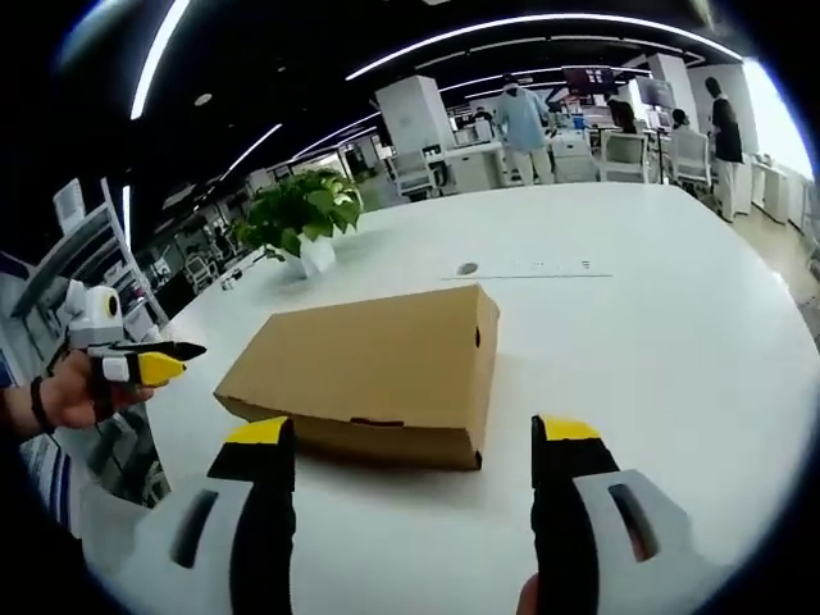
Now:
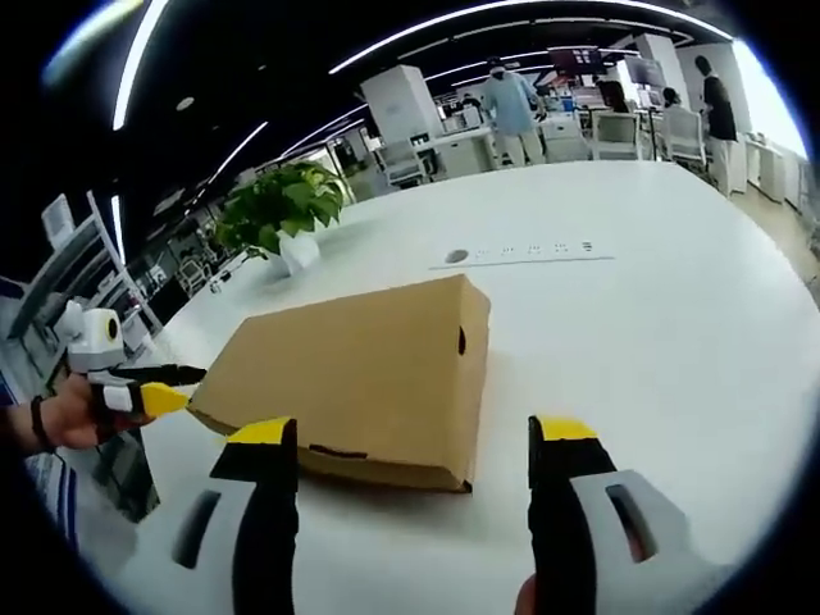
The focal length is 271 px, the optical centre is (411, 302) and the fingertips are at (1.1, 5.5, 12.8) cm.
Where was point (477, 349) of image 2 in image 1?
[491, 348]
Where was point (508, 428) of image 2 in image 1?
[511, 428]
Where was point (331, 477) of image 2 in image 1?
[353, 456]
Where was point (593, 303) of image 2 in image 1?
[592, 314]
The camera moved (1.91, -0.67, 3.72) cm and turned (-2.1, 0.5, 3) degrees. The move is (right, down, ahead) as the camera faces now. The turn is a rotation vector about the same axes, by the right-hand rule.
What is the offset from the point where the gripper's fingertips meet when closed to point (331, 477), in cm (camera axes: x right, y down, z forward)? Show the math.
In image 1: (353, 456)
Lens distortion: too large to triangulate
Depth ≈ 20.4 cm
Right of the camera ≈ -7.4 cm
Down from the camera ≈ 16.1 cm
From the fingertips = (right, down, depth) - fingertips = (-7.4, 16.1, 20.4) - (1.1, 5.5, 12.8) = (-8.5, 10.6, 7.6) cm
Would the fingertips close on that exact spot? no
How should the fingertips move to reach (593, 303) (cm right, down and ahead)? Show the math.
In image 1: (592, 314)
Lens distortion: too large to triangulate
Depth ≈ 25.3 cm
Right of the camera ≈ 20.4 cm
Down from the camera ≈ 0.0 cm
From the fingertips = (right, down, depth) - fingertips = (20.4, 0.0, 25.3) - (1.1, 5.5, 12.8) = (19.3, -5.5, 12.5) cm
Would the fingertips close on that exact spot? no
